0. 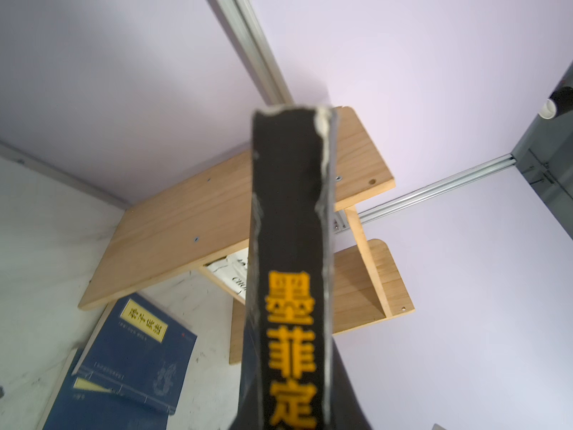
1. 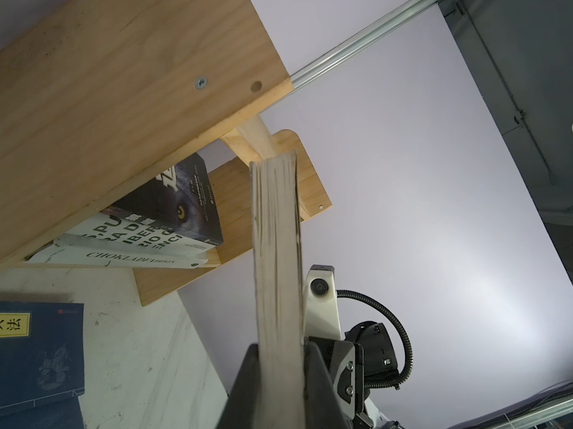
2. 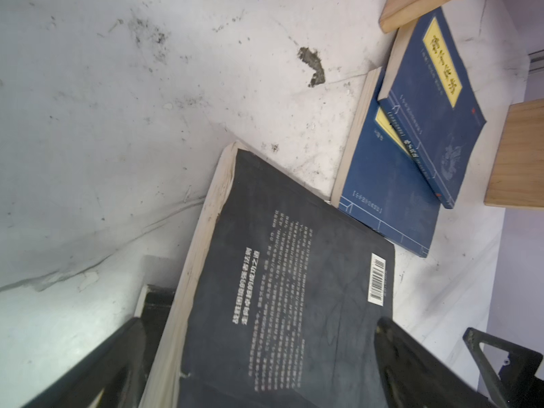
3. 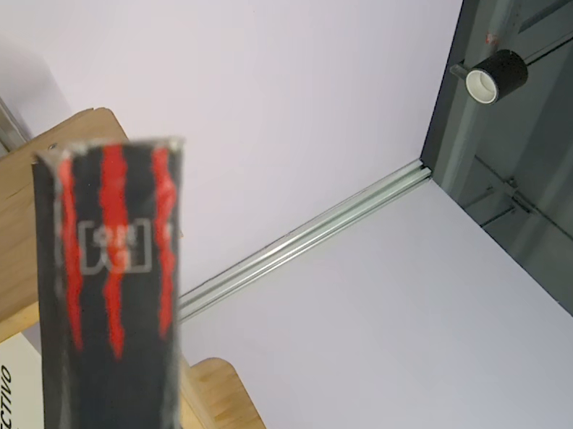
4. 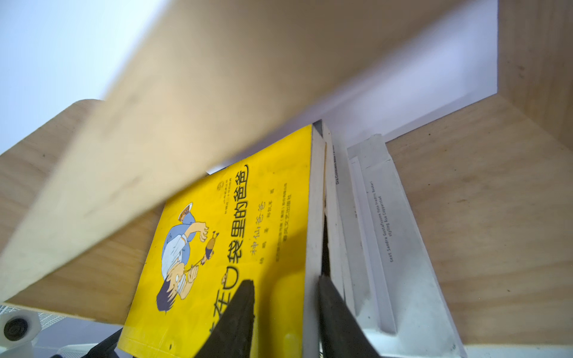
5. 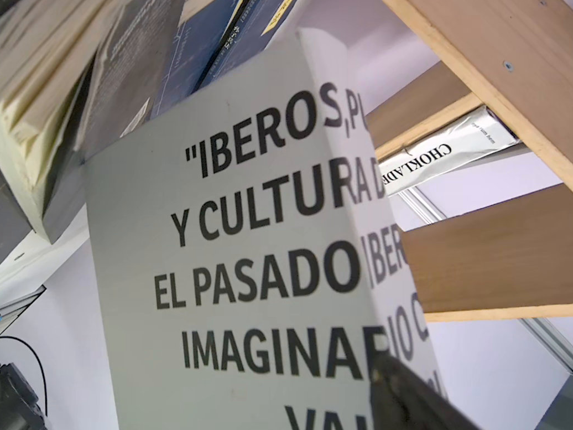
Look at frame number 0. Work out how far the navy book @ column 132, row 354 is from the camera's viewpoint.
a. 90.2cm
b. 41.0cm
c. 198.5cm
b
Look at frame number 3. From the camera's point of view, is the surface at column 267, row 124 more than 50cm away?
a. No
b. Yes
b
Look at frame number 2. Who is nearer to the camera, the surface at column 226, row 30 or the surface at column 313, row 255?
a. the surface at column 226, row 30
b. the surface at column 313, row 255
a
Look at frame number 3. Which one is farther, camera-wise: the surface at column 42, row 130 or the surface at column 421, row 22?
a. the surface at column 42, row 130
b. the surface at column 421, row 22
b
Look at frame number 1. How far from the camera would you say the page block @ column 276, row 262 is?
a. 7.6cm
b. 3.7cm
a
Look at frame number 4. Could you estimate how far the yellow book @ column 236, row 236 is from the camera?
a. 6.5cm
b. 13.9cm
b
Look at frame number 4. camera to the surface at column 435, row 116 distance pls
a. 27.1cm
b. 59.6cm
a
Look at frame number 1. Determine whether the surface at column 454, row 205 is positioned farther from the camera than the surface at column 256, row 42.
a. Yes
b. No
a
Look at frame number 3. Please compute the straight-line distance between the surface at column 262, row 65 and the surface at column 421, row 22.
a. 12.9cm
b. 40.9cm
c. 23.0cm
c
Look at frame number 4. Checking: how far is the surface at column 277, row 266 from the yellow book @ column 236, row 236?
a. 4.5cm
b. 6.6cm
a
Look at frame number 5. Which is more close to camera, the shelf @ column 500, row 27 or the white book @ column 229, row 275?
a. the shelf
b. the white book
b
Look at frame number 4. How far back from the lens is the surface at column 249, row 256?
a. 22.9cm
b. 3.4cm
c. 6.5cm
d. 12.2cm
d
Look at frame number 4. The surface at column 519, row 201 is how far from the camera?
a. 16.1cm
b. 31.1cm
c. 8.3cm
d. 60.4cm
a
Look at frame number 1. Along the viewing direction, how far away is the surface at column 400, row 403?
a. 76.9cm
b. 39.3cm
a
